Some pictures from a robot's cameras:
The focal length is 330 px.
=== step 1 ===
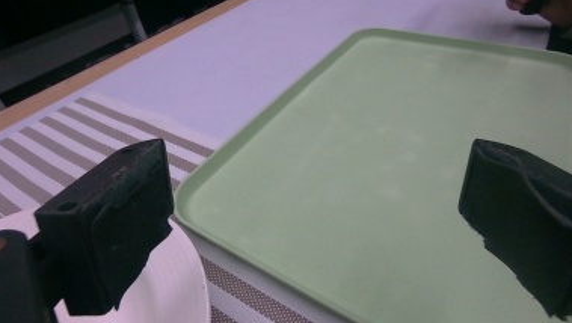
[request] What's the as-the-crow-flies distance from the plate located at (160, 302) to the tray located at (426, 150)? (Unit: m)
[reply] around 0.234 m
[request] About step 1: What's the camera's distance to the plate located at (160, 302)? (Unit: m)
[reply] around 0.178 m
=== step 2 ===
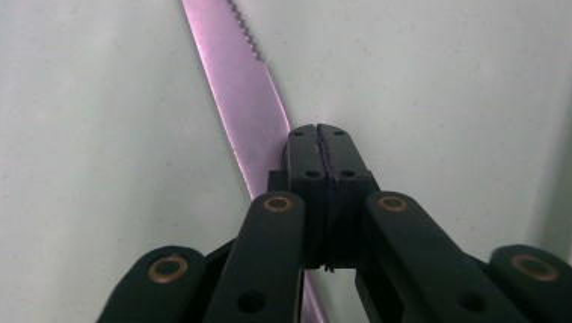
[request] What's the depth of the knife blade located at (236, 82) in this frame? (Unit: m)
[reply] around 0.118 m
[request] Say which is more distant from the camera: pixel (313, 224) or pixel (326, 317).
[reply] pixel (326, 317)
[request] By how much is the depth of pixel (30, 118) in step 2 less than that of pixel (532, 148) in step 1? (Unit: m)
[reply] 0.152 m
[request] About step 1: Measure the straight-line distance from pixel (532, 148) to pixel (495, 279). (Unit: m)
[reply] around 0.143 m
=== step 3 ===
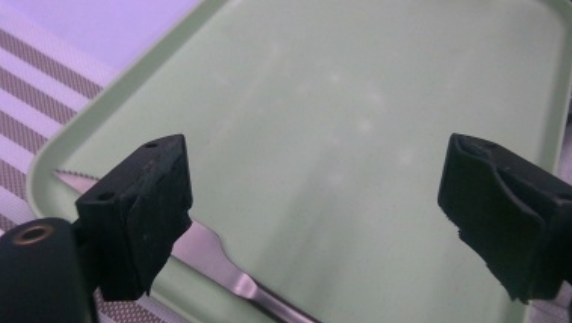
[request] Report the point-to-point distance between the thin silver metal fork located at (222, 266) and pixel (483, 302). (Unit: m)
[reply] around 0.144 m
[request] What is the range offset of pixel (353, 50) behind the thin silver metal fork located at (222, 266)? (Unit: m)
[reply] around 0.082 m
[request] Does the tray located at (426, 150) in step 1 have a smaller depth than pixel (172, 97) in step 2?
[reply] no
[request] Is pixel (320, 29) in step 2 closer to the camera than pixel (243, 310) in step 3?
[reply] yes
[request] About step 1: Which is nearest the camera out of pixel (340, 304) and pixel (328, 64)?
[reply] pixel (340, 304)
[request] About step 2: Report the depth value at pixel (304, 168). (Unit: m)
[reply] around 0.083 m
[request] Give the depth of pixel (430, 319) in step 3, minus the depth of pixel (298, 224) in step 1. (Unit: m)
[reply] -0.067 m
